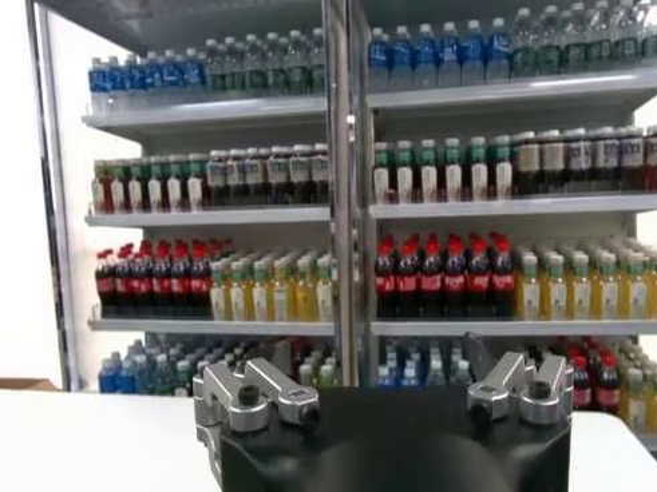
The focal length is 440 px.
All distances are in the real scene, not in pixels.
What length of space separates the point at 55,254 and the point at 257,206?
0.666 m

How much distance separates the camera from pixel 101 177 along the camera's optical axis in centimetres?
157.7

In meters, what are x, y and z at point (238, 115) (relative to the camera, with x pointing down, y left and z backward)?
(-0.413, 0.281, -1.443)

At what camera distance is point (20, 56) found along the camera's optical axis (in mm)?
2264

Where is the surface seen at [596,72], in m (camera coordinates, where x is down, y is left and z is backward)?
(-0.500, -0.771, -1.213)

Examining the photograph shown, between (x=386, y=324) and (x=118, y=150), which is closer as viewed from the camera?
(x=386, y=324)

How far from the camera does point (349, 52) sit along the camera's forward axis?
1.211 m

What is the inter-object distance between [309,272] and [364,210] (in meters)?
0.265

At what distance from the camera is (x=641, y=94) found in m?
1.246

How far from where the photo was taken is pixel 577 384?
1.209m

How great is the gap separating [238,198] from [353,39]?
0.601 m

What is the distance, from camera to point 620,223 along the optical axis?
1475mm

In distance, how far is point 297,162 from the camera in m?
1.408

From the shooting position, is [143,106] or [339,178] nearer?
[339,178]

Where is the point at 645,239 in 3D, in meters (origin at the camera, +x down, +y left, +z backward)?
(-0.022, -1.115, -1.456)

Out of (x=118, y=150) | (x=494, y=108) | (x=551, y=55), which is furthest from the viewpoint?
(x=118, y=150)

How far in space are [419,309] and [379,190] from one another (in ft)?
1.264

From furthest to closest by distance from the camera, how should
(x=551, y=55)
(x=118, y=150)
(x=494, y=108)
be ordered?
1. (x=118, y=150)
2. (x=494, y=108)
3. (x=551, y=55)

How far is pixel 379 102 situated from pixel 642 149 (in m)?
0.762

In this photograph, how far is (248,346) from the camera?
65.18 inches

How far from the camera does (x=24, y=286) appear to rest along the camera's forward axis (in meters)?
2.396

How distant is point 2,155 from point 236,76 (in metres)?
1.584

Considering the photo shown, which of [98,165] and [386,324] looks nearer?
[386,324]
